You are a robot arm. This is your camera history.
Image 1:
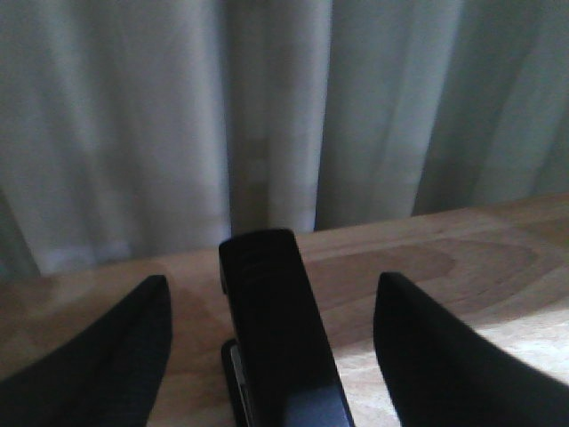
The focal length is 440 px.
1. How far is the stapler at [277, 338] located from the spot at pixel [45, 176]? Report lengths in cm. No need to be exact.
roughly 29 cm
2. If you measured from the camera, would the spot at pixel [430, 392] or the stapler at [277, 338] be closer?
the spot at pixel [430, 392]
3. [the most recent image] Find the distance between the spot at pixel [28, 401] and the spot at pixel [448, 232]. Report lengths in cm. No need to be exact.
roughly 41 cm
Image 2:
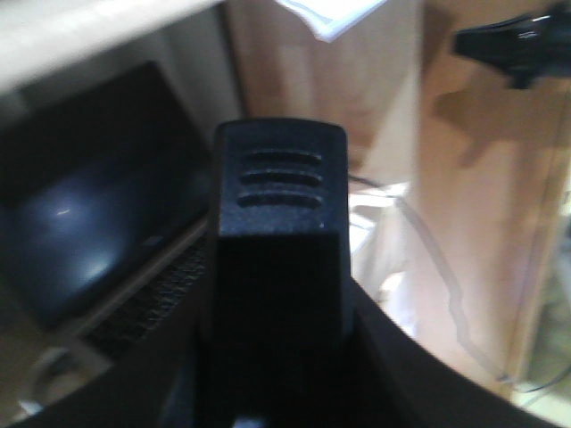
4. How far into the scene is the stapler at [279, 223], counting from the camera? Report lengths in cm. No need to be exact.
roughly 10 cm
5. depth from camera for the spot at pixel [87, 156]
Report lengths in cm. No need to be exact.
roughly 55 cm
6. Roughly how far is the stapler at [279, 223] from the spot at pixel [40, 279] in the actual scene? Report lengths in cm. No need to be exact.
roughly 46 cm
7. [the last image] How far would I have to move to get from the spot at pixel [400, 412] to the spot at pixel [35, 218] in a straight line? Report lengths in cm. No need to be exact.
roughly 50 cm
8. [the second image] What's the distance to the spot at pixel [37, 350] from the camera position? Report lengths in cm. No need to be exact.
roughly 45 cm
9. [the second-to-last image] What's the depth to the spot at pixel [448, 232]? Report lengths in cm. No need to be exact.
roughly 42 cm
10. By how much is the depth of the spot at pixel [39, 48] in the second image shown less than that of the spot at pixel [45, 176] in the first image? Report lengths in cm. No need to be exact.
22 cm
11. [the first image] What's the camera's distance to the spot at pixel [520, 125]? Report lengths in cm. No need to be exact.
roughly 46 cm
